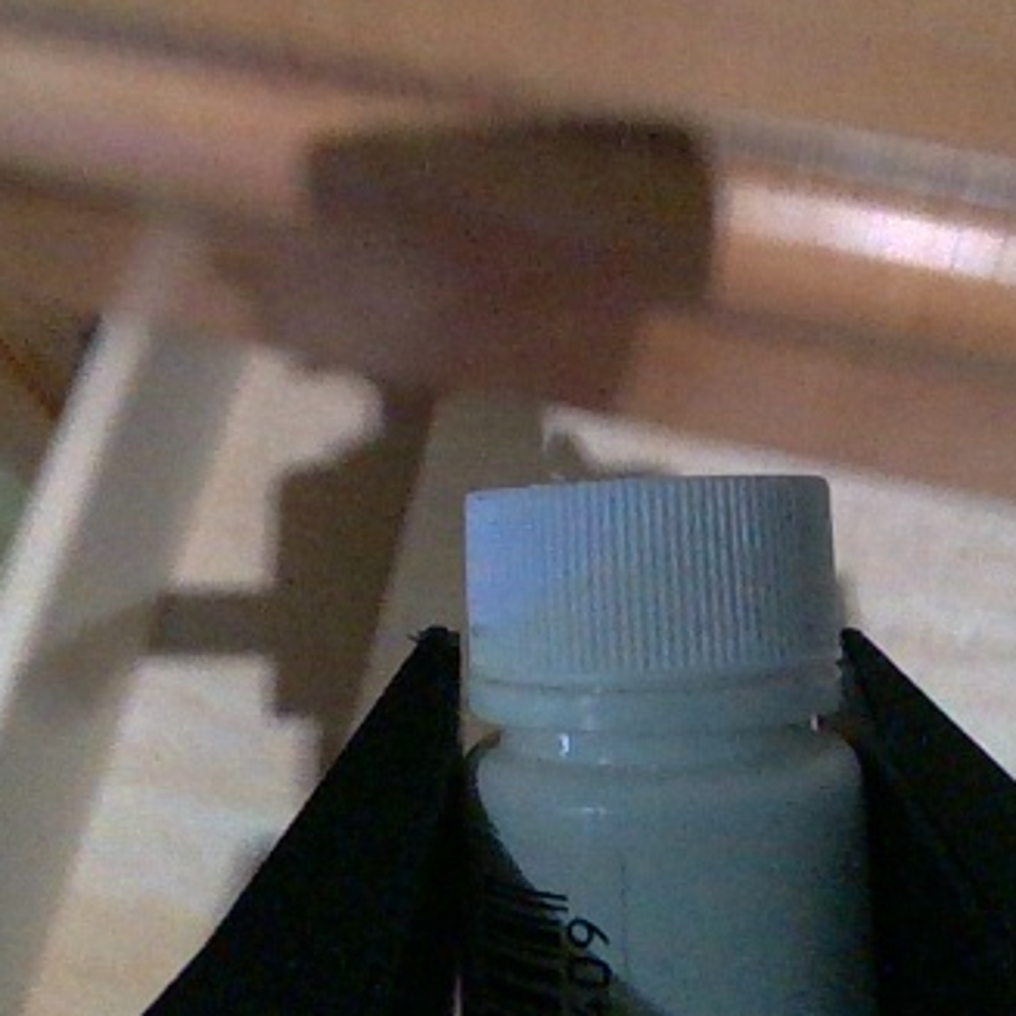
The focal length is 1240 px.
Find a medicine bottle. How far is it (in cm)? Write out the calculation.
Position in the image: (666, 955)
Opposite edges: (466, 811), (857, 804)
Size in the image = √((857 - 466)² + (811 - 804)²) = 391 px
Real size ≈ 2.5 cm
Distance from the camera = focal length · real size / size in the image = 1240 · 2.5 / 391 = 7.9 cm
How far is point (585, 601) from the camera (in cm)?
8.2
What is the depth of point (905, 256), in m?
0.139
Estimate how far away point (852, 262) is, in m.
0.141
